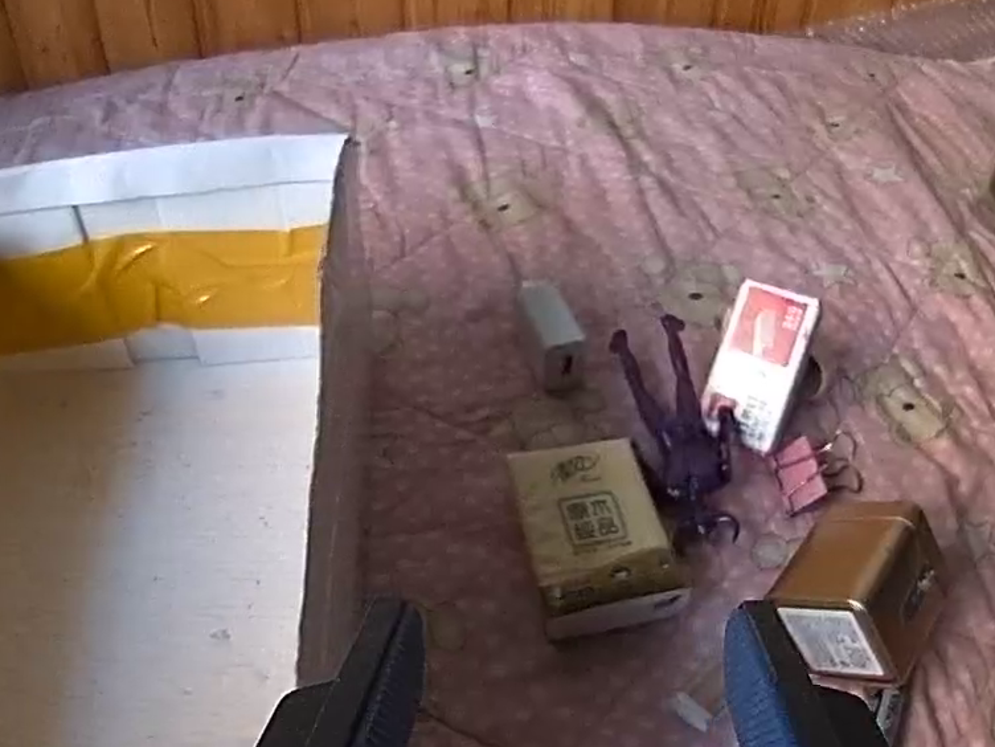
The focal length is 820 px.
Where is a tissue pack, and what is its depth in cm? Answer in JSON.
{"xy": [593, 538], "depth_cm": 29.9}
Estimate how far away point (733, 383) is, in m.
0.355
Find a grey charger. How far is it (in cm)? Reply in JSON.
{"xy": [549, 335], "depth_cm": 36.6}
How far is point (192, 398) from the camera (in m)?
0.360
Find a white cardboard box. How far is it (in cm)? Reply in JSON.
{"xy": [76, 538], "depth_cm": 30.4}
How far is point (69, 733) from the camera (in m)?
0.248
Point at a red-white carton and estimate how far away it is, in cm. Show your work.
Position in the image: (758, 363)
Opposite edges: (738, 428), (784, 289)
Size in the image = √((784 - 738)² + (428 - 289)²) = 146 px
Actual size ≈ 6.4 cm
Depth = focal length · actual size / size in the image = 820 · 6.4 / 146 = 35.9 cm
